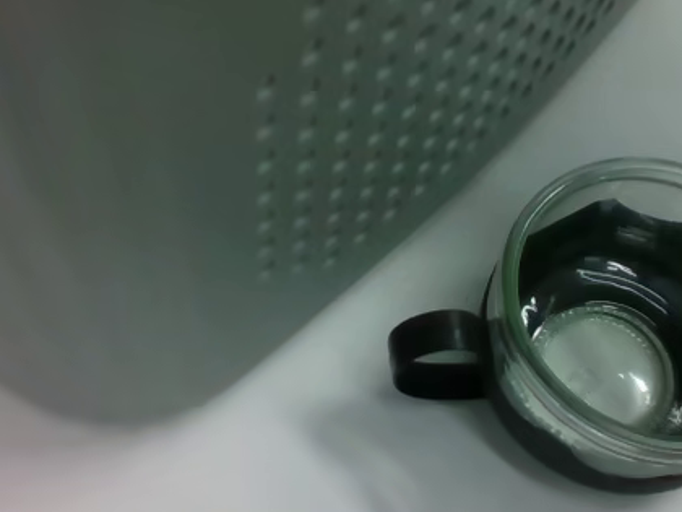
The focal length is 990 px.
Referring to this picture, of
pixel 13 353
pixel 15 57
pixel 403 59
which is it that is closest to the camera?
pixel 15 57

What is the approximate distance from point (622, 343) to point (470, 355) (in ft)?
0.178

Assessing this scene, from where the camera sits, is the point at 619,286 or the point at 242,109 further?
the point at 619,286

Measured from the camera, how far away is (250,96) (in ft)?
0.500

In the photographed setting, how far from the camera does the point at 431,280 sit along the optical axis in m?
0.273

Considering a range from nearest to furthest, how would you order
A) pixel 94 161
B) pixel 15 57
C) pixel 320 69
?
pixel 15 57
pixel 94 161
pixel 320 69

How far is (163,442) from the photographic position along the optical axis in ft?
0.813

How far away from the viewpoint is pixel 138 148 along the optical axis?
0.465 feet

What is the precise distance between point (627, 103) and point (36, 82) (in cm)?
22.6

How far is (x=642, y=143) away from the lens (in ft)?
0.985

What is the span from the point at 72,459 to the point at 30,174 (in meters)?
0.124

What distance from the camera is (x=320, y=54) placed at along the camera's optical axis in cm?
16.0

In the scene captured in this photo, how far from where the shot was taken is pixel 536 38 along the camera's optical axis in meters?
0.237

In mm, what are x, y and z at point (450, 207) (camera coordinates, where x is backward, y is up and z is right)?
(-286, 14, 32)

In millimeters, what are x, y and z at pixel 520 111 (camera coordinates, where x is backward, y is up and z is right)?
(-270, 40, 49)

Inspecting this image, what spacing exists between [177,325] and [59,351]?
24 millimetres

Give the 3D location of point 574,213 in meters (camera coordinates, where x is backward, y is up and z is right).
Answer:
(-0.248, 0.011, 0.059)

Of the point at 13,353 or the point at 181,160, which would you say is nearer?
the point at 181,160

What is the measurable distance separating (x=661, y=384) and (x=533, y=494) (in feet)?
0.156

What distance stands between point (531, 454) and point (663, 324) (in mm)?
52

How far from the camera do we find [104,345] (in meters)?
0.196

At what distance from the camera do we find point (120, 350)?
0.200 meters

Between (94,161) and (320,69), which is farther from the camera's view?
(320,69)
